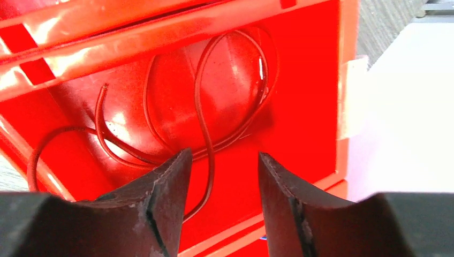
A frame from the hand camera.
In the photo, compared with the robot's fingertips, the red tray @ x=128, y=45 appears higher.
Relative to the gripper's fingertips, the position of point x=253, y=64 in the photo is higher.
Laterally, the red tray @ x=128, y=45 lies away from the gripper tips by 0.029 metres to the left.
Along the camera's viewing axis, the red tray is 0.074 metres out.
